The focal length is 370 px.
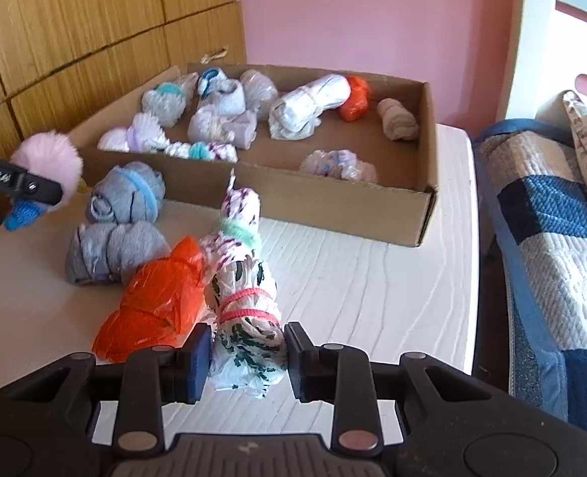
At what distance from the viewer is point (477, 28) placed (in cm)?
66.7

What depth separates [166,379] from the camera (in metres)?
0.089

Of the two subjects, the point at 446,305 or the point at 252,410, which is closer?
the point at 252,410

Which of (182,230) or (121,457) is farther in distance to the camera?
(182,230)

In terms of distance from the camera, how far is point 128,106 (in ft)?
1.195

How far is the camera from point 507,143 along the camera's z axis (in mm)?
668

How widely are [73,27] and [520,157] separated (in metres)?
0.760

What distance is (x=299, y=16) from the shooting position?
2.555 ft

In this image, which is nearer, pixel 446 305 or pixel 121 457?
pixel 121 457

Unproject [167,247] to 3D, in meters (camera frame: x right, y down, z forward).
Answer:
(-0.074, 0.005, 0.214)

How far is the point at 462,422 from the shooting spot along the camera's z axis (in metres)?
0.060

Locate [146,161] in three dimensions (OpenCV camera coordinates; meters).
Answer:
(-0.109, -0.059, 0.263)

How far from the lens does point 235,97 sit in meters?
0.343

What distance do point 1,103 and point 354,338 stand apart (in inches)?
17.05

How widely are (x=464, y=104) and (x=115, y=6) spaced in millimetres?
758

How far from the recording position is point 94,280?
0.693 feet

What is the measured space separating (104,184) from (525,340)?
1.530 ft
